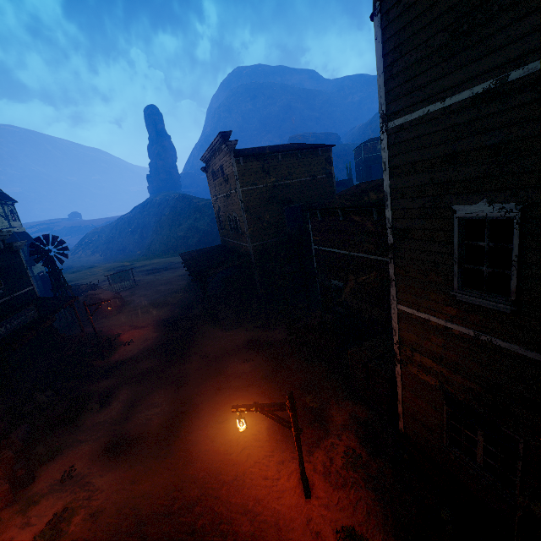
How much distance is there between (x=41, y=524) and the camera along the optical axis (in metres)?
8.01

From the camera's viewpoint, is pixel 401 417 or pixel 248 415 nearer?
pixel 401 417

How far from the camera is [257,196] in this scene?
19.5 meters

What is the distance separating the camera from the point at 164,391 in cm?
1310

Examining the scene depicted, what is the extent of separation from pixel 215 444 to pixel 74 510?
4.40 meters

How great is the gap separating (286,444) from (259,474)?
1.31 meters

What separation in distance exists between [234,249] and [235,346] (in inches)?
405

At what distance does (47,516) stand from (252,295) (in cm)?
1499

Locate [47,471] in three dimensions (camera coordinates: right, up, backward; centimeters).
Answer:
(-805, -726, -978)

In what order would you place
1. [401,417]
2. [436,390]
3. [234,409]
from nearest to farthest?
[436,390] → [234,409] → [401,417]

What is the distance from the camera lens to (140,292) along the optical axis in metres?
32.5

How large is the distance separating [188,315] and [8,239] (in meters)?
30.3

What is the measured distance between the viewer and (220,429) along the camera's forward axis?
33.7 feet

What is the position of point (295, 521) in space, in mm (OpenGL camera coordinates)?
(643, -6461, -6973)

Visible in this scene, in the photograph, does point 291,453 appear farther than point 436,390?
Yes

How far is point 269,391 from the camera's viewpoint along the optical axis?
38.8ft

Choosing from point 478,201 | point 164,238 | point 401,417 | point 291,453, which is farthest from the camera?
point 164,238

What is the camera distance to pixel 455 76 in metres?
4.21

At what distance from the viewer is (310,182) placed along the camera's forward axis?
20.9 meters

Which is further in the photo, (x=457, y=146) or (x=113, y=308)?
(x=113, y=308)

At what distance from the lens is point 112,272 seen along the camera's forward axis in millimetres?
50094

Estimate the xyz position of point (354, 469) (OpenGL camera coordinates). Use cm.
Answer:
(246, -582, -791)

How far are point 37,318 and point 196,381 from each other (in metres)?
10.2
